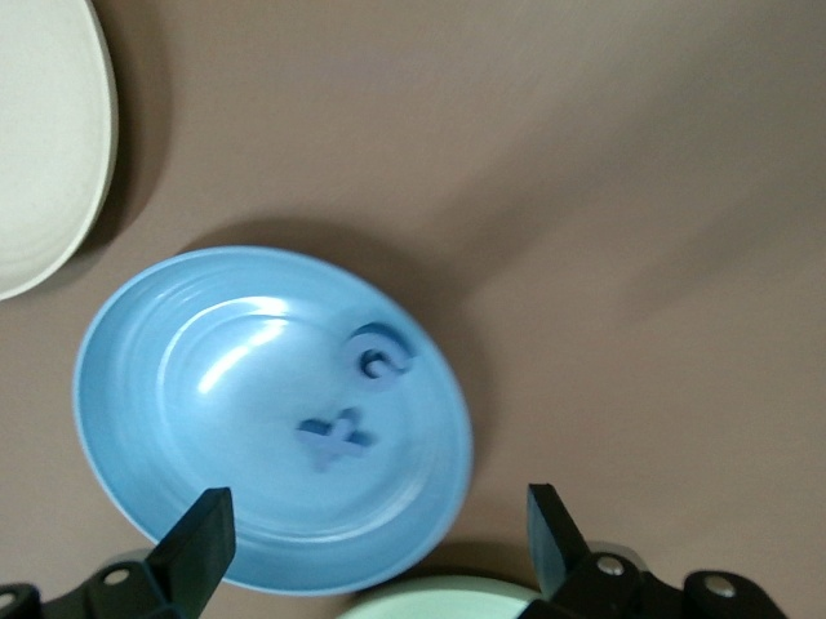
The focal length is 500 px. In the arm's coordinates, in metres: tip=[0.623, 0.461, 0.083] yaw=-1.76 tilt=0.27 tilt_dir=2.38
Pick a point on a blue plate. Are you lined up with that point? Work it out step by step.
Blue plate: pixel (251, 370)
Spot straight below the gripper: (415, 383)
Gap right in the image ≈ -0.085 m
Gap up in the image ≈ -0.001 m
Image right, in the arm's axes = (cos(yaw), sin(yaw)) = (cos(-1.76), sin(-1.76)) = (-0.188, -0.982)
Image up, in the arm's axes = (-sin(yaw), cos(yaw)) = (0.982, -0.188)
Move = gap right * image right + gap up * image up = -0.085 * (-0.188, -0.982) + (-0.001) * (0.982, -0.188) = (0.015, 0.084) m
Target = tip + move = (0.623, 0.461) + (0.015, 0.084) = (0.638, 0.545) m
Distance to move = sqrt(0.015^2 + 0.084^2) = 0.085 m
Lined up (within 0.02 m)? 0.085 >= 0.02, so no
